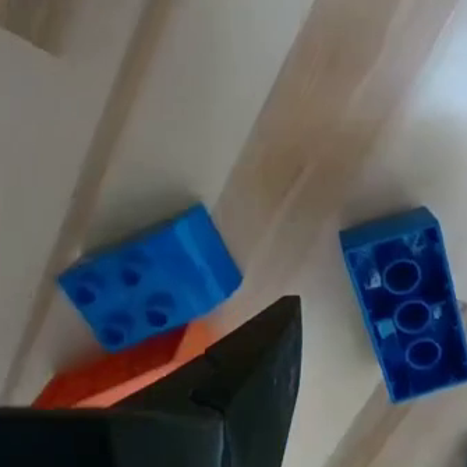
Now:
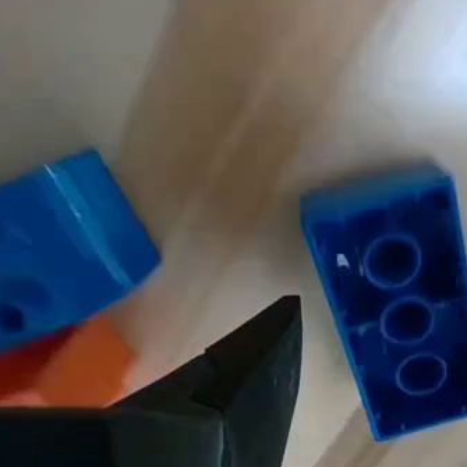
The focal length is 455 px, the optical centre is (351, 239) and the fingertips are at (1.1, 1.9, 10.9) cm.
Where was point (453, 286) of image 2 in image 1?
[442, 292]
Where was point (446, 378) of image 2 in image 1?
[441, 356]
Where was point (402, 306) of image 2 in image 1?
[409, 306]
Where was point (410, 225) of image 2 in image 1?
[412, 252]
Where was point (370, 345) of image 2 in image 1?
[387, 333]
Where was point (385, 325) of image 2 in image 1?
[397, 319]
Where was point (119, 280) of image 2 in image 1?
[217, 293]
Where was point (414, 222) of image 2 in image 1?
[415, 250]
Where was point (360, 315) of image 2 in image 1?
[380, 313]
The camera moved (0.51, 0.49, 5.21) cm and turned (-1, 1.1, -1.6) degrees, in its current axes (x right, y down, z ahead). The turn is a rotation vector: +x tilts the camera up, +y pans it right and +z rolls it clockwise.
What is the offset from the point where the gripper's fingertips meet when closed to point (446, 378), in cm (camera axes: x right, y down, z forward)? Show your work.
In image 1: (441, 356)
Lens distortion: small
With the camera's turn undone = (441, 356) rotated by (1, -1.1, 1.6) degrees = (428, 349)
Disparity in y = 349 - 378 = -29 px
Pixels from centre = 349 - 239 = 110 px
Depth = (focal length * move down - pixels from centre * move ahead) / disparity = (455 * 0.49 - 110 * 5.21) / (-29) = (222.95 - 573.1) / (-29) = -350.15 / (-29) = 12.1 cm
Right of the camera = (x - centre x) * depth / focal length = (446 - 351) * 12.1 / 455 = 2.5 cm
Down from the camera = (y - centre y) * depth / focal length = (378 - 239) * 12.1 / 455 = 3.7 cm
Offset = (right, down, depth) - fingertips = (2.5, 3.7, 12.1) - (1.1, 1.9, 10.9) = (1.4, 1.8, 1.2) cm
Would the fingertips close on that exact spot? no
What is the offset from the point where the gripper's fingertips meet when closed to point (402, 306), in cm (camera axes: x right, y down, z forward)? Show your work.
In image 1: (409, 306)
Lens distortion: small
With the camera's turn undone = (409, 306) rotated by (1, -1.1, 1.6) degrees = (398, 299)
Disparity in y = 299 - 306 = -7 px, too small to triangulate
Depth by eye: about 10.6 cm
Right of the camera = (x - centre x) * depth / focal length = (402 - 351) * 10.6 / 455 = 1.2 cm
Down from the camera = (y - centre y) * depth / focal length = (306 - 239) * 10.6 / 455 = 1.6 cm
Offset = (right, down, depth) - fingertips = (1.2, 1.6, 10.6) - (1.1, 1.9, 10.9) = (0.1, -0.3, -0.3) cm
Would the fingertips close on that exact spot? yes
